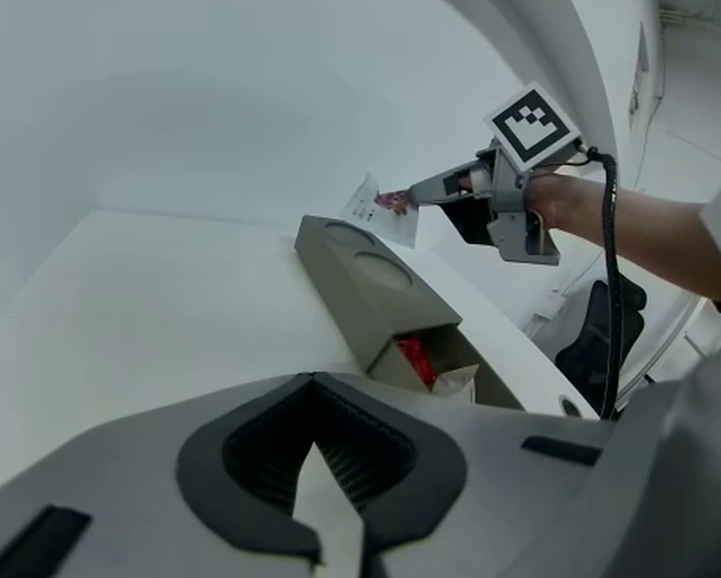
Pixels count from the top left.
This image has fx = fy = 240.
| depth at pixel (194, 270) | 0.25 m. |
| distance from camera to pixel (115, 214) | 0.24 m. |
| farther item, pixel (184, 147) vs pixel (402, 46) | Pixel (402, 46). |
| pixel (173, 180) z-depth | 0.28 m. |
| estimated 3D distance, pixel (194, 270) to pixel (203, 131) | 0.23 m. |
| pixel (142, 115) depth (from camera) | 0.20 m. |
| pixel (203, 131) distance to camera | 0.26 m. |
